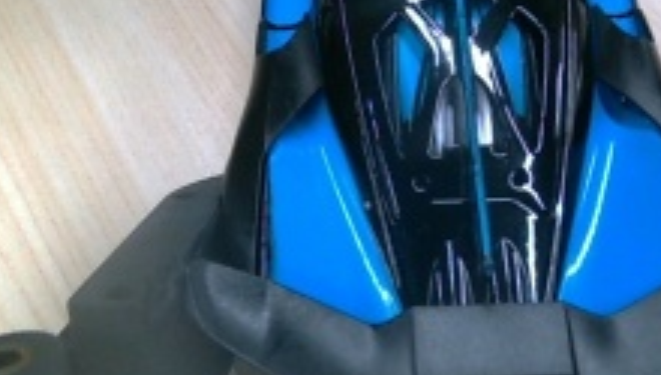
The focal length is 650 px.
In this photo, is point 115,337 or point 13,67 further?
point 13,67

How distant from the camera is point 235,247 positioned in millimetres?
75

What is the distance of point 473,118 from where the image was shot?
7.7 cm

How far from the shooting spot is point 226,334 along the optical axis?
6.7cm

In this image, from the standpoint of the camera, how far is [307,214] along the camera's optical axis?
75 millimetres

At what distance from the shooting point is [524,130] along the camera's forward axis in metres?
0.077

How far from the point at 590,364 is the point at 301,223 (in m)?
0.034

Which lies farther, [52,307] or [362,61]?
[52,307]

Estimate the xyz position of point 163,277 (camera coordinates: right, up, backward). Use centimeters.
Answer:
(-1.7, -0.9, -6.9)

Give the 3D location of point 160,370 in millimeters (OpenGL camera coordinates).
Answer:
(-16, -18, -66)

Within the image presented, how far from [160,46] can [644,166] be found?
0.100 m

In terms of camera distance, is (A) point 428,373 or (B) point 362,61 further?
(B) point 362,61

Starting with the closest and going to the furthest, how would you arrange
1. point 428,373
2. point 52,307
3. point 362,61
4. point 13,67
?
1. point 428,373
2. point 362,61
3. point 52,307
4. point 13,67

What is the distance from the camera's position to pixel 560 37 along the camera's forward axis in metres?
0.081

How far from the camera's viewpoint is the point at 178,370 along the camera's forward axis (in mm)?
69

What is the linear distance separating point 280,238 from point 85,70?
3.21 inches

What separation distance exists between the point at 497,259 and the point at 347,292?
0.056 ft

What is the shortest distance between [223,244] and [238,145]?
1.3 centimetres

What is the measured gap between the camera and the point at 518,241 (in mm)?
71

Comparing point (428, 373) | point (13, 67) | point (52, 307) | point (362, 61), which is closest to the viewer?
point (428, 373)

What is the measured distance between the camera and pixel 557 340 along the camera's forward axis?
0.205 feet

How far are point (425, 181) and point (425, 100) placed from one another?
0.011 m

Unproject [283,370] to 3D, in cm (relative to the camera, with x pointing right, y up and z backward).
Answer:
(-0.4, -1.8, -6.6)
